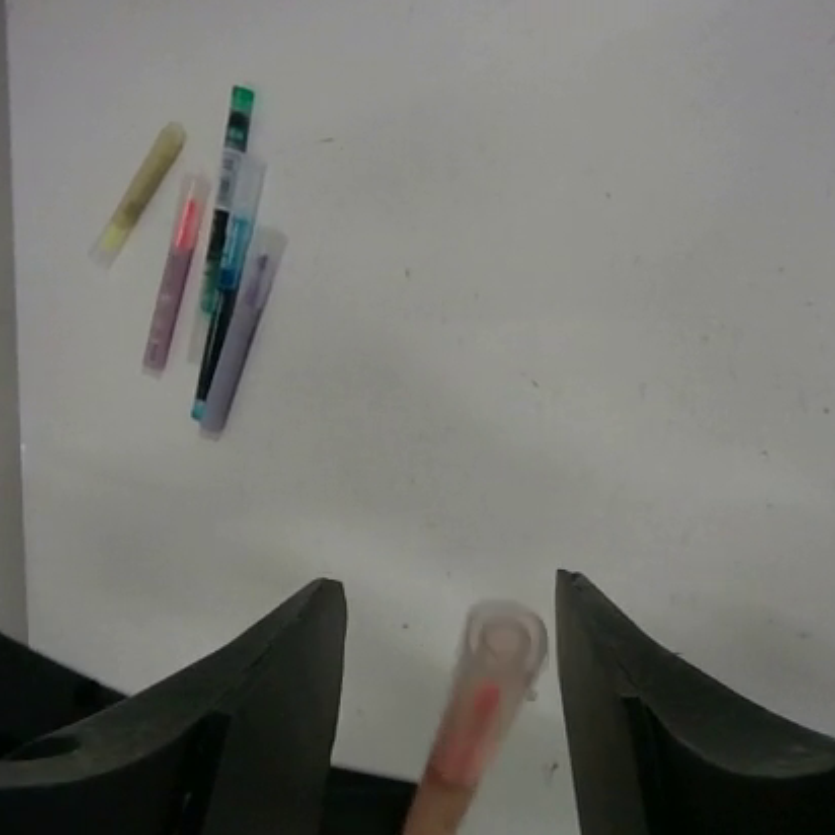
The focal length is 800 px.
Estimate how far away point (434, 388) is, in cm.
31.8
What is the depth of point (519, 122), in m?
0.28
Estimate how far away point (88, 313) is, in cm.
53.2
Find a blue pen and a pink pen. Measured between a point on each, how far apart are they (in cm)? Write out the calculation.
Blue pen: at (242, 223), depth ≈ 39.7 cm
Pink pen: at (193, 199), depth ≈ 42.9 cm
Offset across the image ≈ 4.3 cm
Depth offset = 42.9 − 39.7 = 3.2 cm
Distance = √(offset across the image² + depth offset²) = √(4.3² + 3.2²) = 5.4 cm
